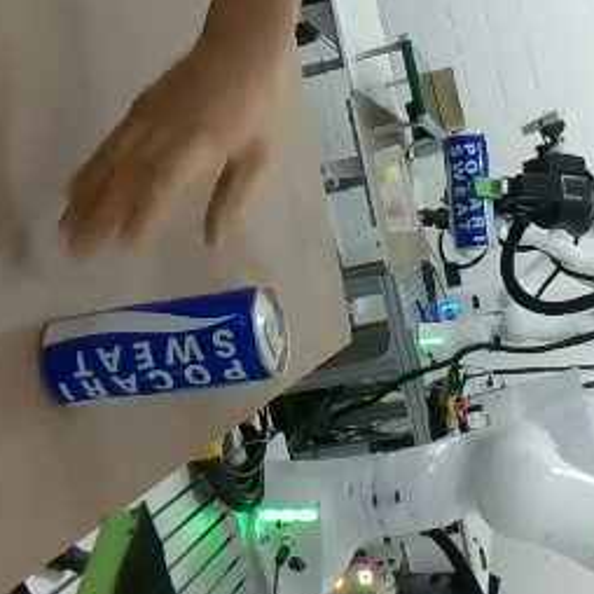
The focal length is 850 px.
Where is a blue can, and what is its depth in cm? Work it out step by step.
Location: (225, 337)
Endpoints: (158, 303), (169, 391)
Apparent size = sqrt((169 - 158)^2 + (391 - 303)^2) = 89 px
True size: about 4.8 cm
Depth = focal length * true size / apparent size = 850 * 4.8 / 89 = 45.8 cm
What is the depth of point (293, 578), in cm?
104.7
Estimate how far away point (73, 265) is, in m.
0.509
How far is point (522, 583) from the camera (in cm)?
426.5
